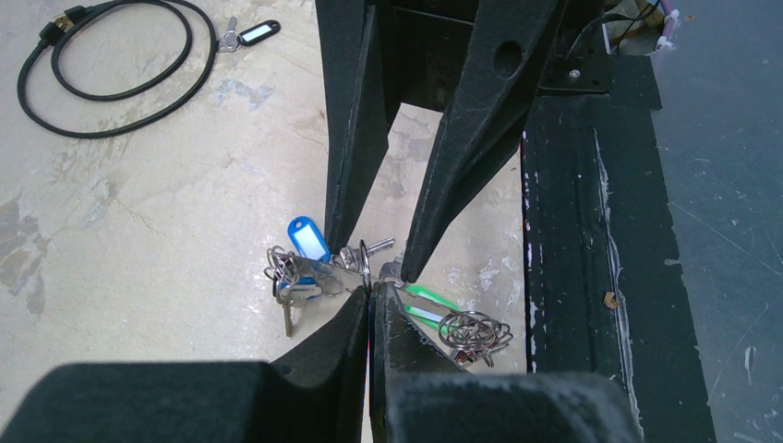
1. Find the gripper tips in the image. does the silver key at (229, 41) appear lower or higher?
The silver key at (229, 41) is higher in the image.
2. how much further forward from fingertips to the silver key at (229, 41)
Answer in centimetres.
For the fingertips to be even with the silver key at (229, 41), the arm must advance 33.7 cm.
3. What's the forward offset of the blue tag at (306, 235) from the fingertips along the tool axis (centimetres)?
Depth-wise, along the approach, the blue tag at (306, 235) lies in front of the fingers by 11.7 cm.
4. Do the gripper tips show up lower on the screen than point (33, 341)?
No.
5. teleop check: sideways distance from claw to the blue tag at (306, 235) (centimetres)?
I need to move sideways to line up with the blue tag at (306, 235), and the move is 6.2 cm left.
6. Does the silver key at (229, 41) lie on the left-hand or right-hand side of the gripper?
Relative to my fingers, the silver key at (229, 41) is on my left.
